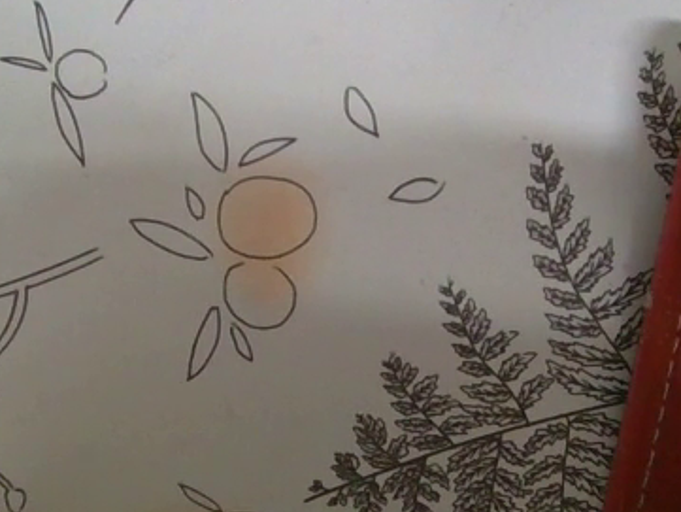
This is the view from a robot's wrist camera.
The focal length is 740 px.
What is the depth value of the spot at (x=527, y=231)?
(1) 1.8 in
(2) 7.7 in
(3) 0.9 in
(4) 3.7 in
4
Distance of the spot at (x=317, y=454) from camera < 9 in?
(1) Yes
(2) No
1
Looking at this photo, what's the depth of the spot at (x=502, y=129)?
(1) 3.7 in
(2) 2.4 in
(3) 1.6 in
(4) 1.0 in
1
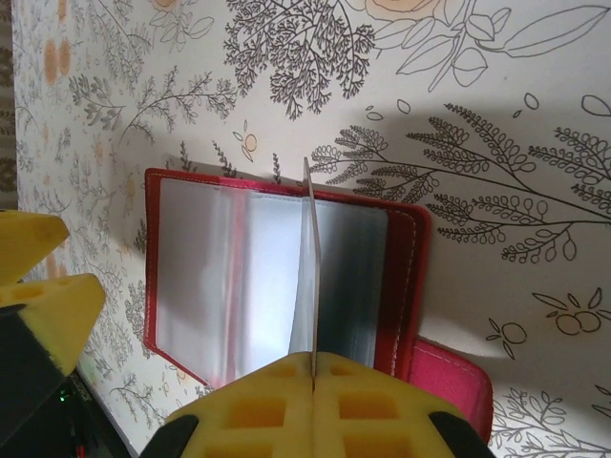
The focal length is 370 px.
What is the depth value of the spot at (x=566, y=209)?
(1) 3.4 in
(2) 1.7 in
1
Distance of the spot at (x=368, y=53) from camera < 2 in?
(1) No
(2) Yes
1
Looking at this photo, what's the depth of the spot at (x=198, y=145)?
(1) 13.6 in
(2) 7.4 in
2
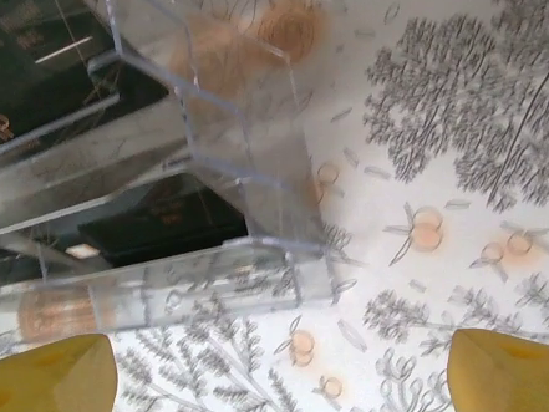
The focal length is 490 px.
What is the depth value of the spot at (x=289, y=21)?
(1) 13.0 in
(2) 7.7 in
2
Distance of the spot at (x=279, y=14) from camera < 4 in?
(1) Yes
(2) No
2
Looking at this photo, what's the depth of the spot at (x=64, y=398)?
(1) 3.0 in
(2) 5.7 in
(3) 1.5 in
1
